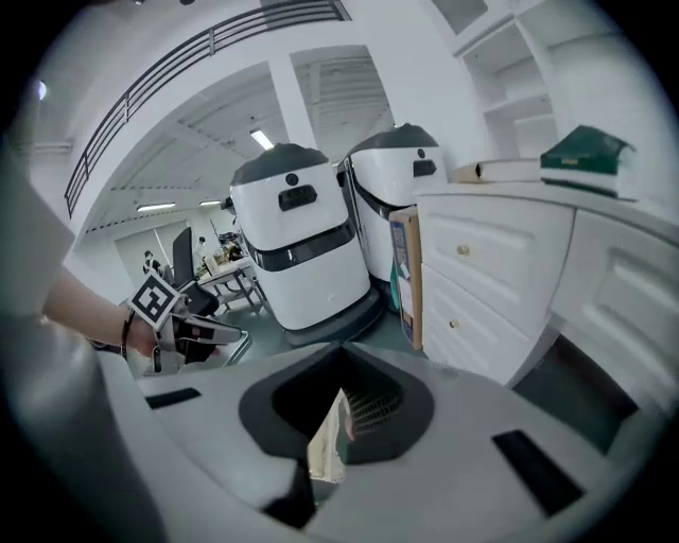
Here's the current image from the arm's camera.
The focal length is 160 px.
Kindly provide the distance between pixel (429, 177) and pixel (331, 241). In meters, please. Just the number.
0.643
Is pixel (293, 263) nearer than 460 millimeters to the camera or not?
no
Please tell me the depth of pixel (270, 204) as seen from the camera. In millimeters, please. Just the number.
613
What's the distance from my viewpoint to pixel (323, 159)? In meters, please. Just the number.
0.675
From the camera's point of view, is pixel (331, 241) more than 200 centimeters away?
no
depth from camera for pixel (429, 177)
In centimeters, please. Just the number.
75.4
